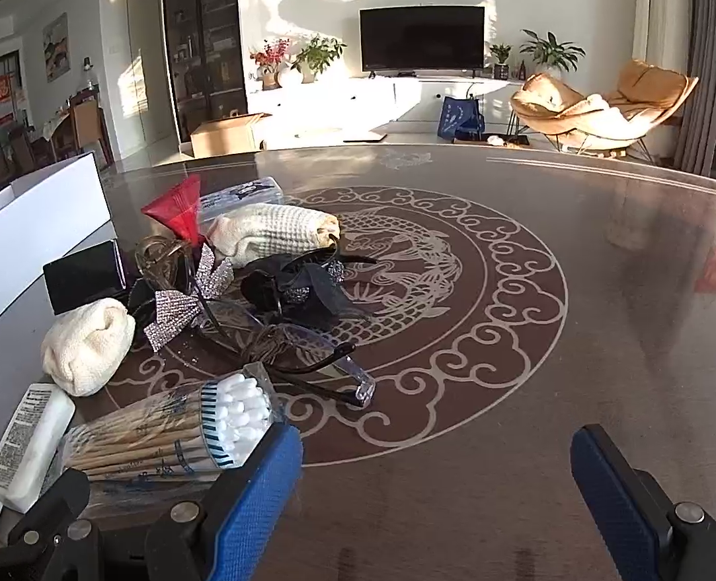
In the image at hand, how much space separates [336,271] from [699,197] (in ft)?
1.58

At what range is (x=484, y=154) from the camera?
0.52m

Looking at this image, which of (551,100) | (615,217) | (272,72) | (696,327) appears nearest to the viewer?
(696,327)

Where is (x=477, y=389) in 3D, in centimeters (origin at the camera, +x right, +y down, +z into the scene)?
(5.8, 4.9, 19.1)

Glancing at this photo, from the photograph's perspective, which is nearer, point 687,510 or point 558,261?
point 687,510

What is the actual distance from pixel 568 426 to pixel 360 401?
9.9 centimetres

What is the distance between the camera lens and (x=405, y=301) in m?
0.26

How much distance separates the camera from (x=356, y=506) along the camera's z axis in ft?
0.49

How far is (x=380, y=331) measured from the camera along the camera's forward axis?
23.7 cm

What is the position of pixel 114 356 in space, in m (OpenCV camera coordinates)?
(-0.146, 0.035, 0.207)

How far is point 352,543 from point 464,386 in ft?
0.32

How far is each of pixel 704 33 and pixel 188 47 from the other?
382.6 cm

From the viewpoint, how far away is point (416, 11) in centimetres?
237.5

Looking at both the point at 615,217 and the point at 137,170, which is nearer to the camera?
the point at 615,217

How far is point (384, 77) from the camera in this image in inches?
103.45

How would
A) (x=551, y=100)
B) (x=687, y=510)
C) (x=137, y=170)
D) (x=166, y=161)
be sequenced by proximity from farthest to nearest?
1. (x=166, y=161)
2. (x=551, y=100)
3. (x=137, y=170)
4. (x=687, y=510)

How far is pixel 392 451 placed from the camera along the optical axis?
0.17 metres

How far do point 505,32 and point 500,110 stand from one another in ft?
2.02

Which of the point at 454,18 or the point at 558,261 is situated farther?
the point at 454,18

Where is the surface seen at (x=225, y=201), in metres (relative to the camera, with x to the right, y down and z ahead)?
(-0.127, -0.085, 0.366)

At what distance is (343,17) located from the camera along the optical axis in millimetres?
2581

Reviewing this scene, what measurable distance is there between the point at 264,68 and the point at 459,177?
3.08 meters

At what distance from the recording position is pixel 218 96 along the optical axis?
3078 mm
